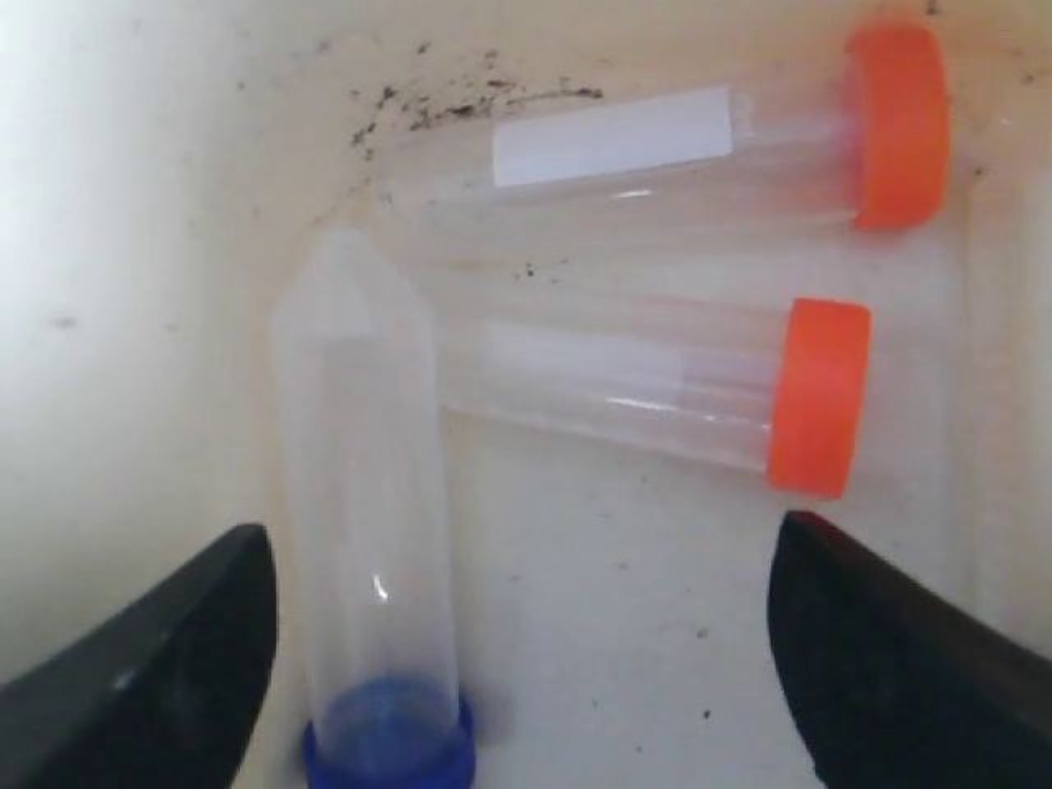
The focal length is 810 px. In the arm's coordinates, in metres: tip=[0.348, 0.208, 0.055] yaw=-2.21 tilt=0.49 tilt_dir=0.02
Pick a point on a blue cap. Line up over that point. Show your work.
Blue cap: pixel (392, 756)
Spot straight below the gripper: (598, 515)
Error right in the image ≈ -0.036 m
Error up in the image ≈ -0.047 m
Image right, in the arm's axes = (cos(yaw), sin(yaw)) = (cos(-2.21), sin(-2.21)) = (-0.597, -0.803)
Image up, in the arm's axes = (-sin(yaw), cos(yaw)) = (0.803, -0.597)
Move = error right × image right + error up × image up = -0.036 × (-0.597, -0.803) + (-0.047) × (0.803, -0.597) = (-0.016, 0.057) m
Goal = tip + move = (0.348, 0.208) + (-0.016, 0.057) = (0.332, 0.265) m
Distance to move = √((-0.016)² + 0.057²) = 0.059 m
Lined up before the move (within 0.02 m)? 0.059 ≥ 0.02, so no
